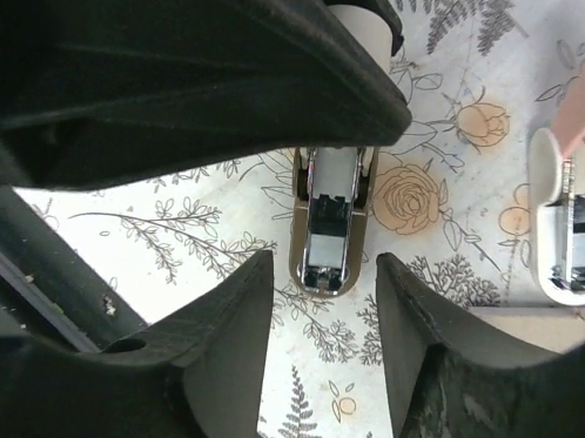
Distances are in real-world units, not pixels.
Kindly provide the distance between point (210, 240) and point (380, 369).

Around 87 millimeters

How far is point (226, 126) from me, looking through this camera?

Around 97 millimeters

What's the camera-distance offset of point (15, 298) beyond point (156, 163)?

Around 117 millimeters

